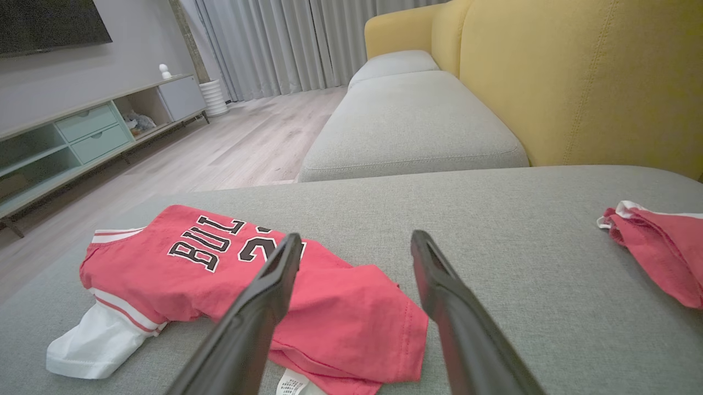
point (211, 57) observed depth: 344.8 cm.
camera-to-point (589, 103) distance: 47.5 cm.
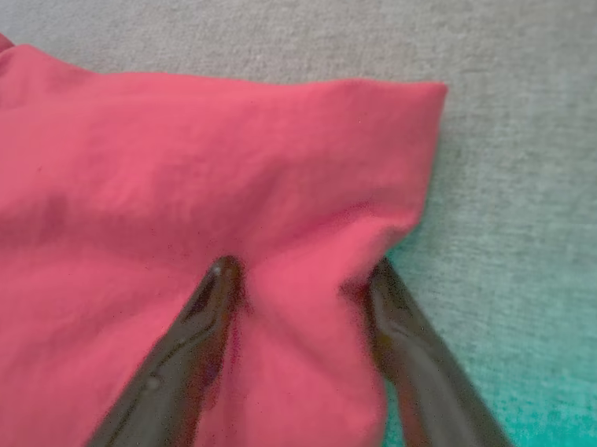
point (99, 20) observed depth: 18.0 cm.
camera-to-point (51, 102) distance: 13.9 cm.
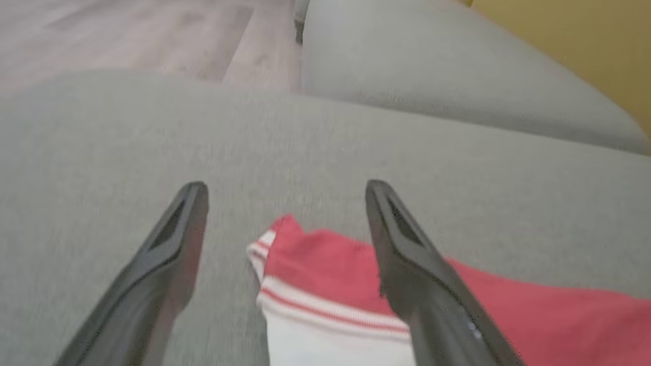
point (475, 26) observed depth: 103.6 cm.
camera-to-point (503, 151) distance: 41.7 cm.
